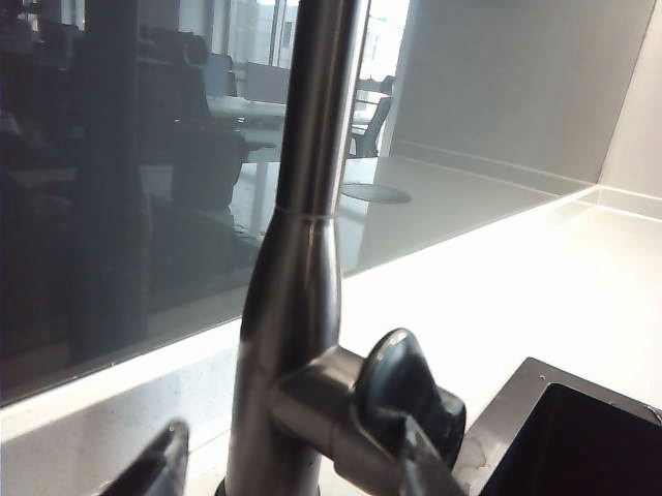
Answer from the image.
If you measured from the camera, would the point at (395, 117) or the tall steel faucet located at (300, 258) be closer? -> the tall steel faucet located at (300, 258)
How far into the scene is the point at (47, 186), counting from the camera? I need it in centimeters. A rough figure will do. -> 18 centimeters
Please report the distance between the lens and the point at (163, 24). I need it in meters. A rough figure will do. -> 0.19 meters
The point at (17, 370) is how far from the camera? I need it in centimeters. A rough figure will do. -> 19 centimeters
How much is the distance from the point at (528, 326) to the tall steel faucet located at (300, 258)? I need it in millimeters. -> 368 millimeters
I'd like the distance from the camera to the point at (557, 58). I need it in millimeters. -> 631 millimeters
